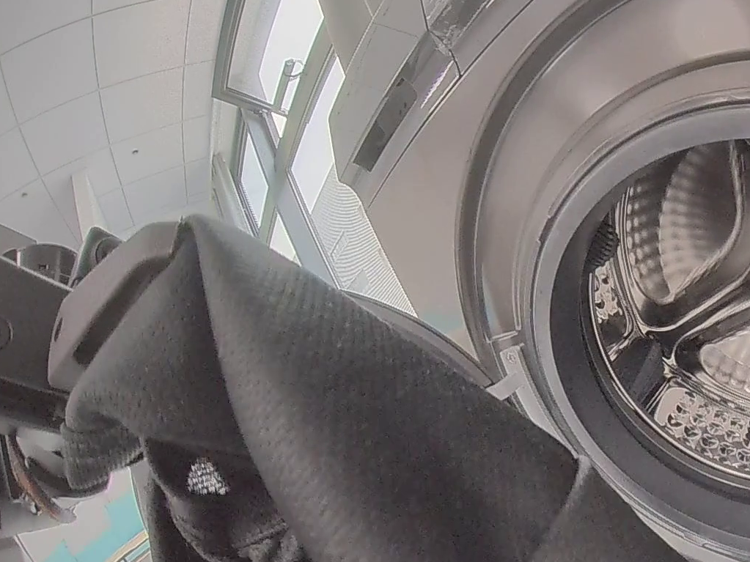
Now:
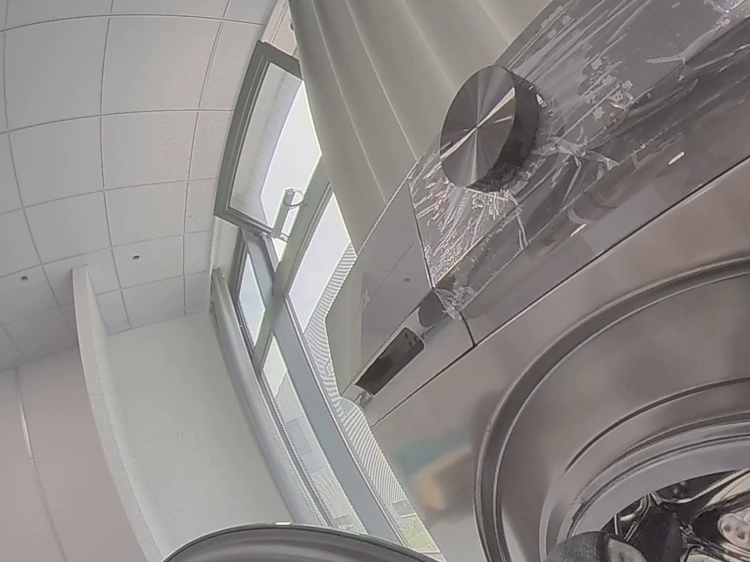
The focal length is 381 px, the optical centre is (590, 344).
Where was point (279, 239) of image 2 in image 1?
[280, 115]
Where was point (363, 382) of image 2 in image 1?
[360, 159]
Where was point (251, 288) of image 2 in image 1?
[252, 168]
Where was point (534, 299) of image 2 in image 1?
[513, 18]
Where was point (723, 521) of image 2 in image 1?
[706, 352]
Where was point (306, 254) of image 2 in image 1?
[309, 125]
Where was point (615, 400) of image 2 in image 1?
[581, 106]
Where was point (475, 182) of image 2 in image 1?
out of view
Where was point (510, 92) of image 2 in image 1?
out of view
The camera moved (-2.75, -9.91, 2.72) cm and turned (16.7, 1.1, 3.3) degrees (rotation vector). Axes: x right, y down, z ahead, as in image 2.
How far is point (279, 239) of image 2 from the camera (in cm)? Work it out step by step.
Match in image 1: (280, 115)
Lens distortion: too large to triangulate
Depth ≈ 199.9 cm
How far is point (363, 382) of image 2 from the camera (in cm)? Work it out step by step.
Match in image 1: (360, 159)
Lens distortion: too large to triangulate
Depth ≈ 29.7 cm
